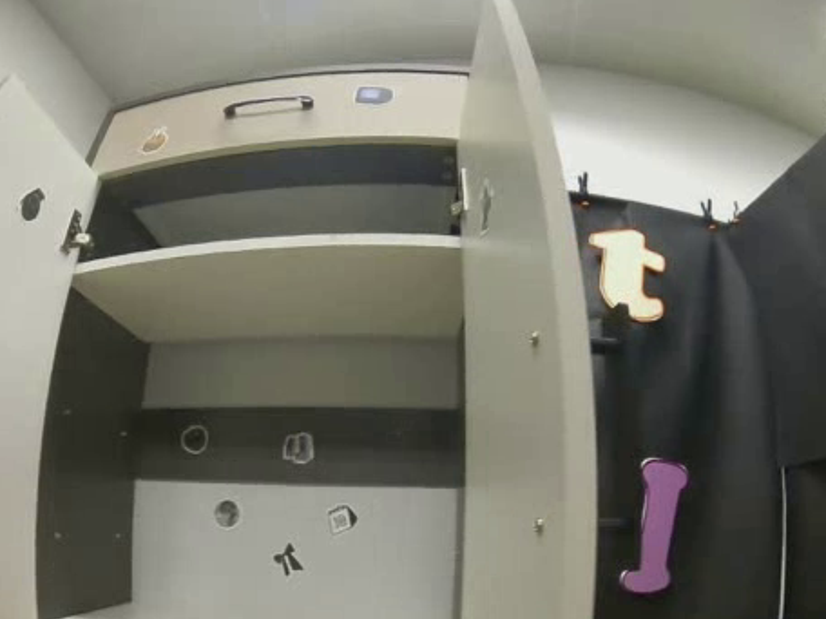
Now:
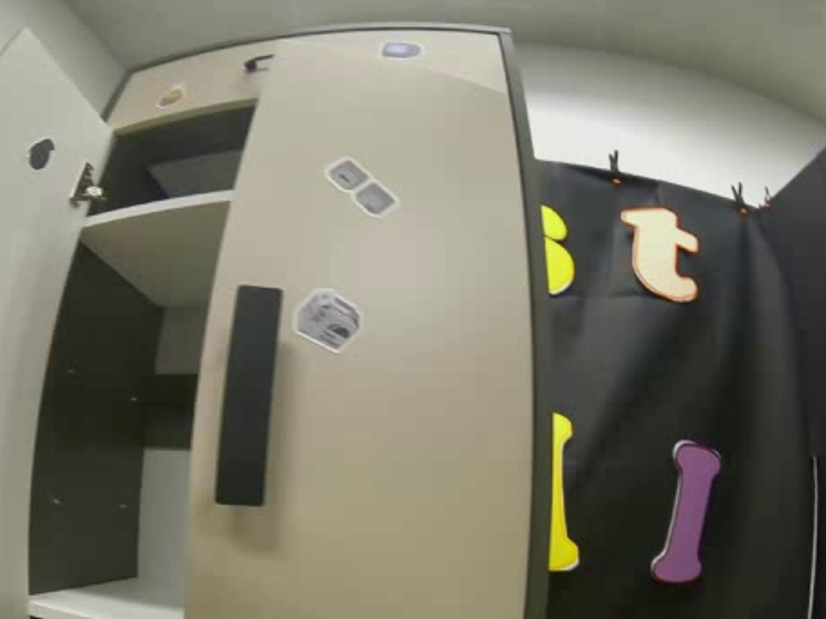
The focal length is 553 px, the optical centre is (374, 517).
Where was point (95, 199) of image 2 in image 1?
[83, 246]
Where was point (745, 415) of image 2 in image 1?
[713, 430]
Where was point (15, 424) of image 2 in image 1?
[18, 462]
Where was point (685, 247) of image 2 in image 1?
[652, 267]
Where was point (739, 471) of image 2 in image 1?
[708, 484]
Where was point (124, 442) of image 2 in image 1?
[115, 474]
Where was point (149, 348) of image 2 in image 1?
[137, 384]
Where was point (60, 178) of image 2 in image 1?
[51, 227]
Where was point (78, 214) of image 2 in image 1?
[69, 261]
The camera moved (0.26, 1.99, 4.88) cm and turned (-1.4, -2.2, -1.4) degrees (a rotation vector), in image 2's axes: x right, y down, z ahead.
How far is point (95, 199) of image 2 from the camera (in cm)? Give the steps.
In image 1: (83, 246)
Lens distortion: too large to triangulate
Depth by eye ≈ 48.0 cm
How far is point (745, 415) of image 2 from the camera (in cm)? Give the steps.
In image 1: (713, 430)
Lens distortion: too large to triangulate
Depth by eye ≈ 83.6 cm
